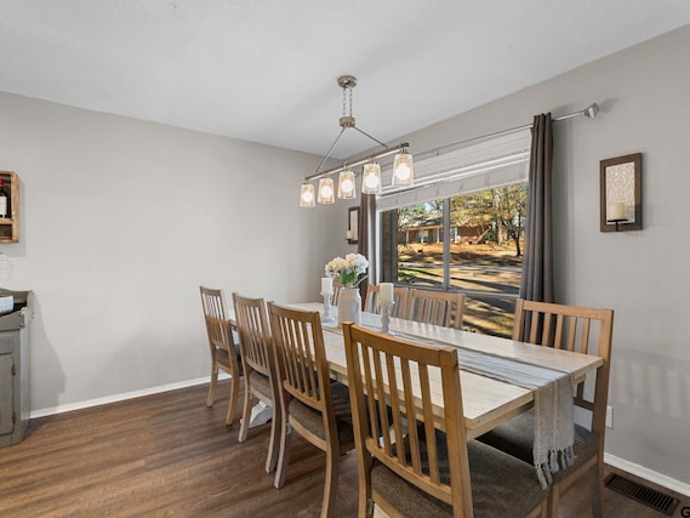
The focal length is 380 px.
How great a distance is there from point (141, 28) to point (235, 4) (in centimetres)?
60

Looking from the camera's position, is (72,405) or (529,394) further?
(72,405)

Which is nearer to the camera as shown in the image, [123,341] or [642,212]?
[642,212]

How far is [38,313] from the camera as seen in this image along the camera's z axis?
3.00 m

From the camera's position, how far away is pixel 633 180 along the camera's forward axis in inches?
85.1

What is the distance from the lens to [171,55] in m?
2.35

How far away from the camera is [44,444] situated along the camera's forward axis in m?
2.56

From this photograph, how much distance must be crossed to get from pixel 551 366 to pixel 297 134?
3.06m

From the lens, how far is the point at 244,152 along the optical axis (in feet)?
13.1

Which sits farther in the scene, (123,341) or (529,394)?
(123,341)

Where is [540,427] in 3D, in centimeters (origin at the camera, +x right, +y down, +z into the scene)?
(69, 60, 134)

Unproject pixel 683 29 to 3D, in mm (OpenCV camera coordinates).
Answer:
(1808, -1223, 1999)

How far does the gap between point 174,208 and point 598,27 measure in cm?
343

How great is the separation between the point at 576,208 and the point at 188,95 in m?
2.88

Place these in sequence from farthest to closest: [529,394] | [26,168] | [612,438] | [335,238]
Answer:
[335,238]
[26,168]
[612,438]
[529,394]

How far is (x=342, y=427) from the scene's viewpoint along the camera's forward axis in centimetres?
181

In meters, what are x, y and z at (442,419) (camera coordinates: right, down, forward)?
(0.32, 0.53, 1.25)

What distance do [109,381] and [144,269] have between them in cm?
98

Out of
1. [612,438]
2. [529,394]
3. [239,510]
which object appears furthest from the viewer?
[612,438]

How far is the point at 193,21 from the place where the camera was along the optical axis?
203 cm

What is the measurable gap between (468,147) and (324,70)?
131 cm

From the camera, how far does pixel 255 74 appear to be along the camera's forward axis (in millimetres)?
2590

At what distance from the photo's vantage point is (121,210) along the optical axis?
11.0 feet
